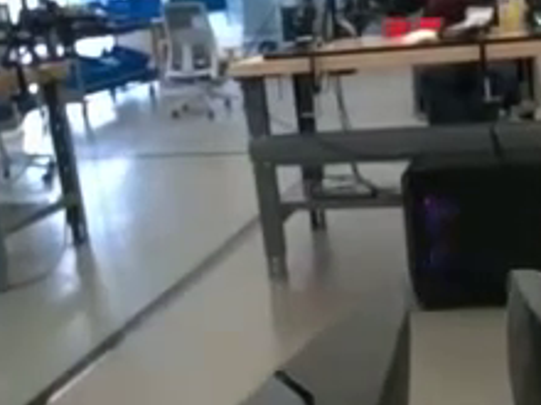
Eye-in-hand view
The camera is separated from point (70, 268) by 136 in.
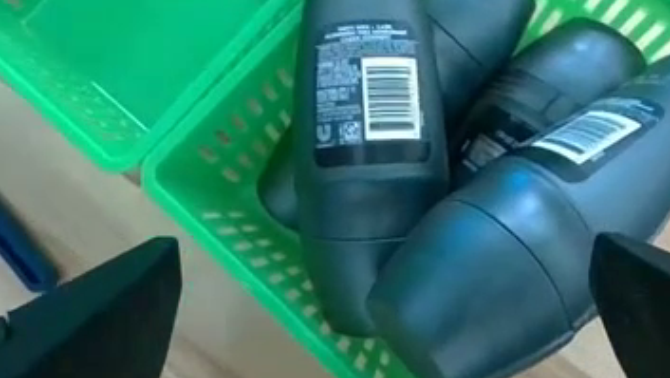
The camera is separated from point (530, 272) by 5 in.
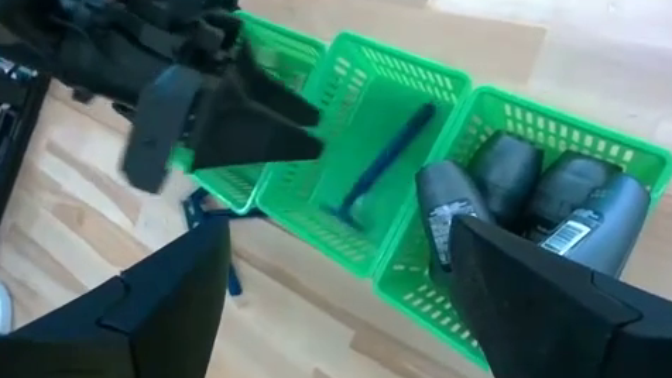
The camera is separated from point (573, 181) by 11 in.
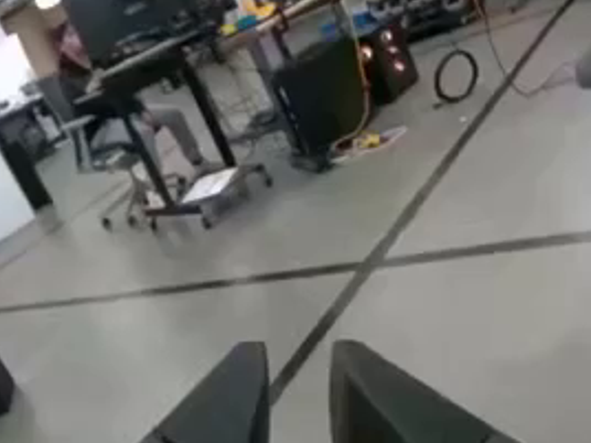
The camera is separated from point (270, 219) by 147 in.
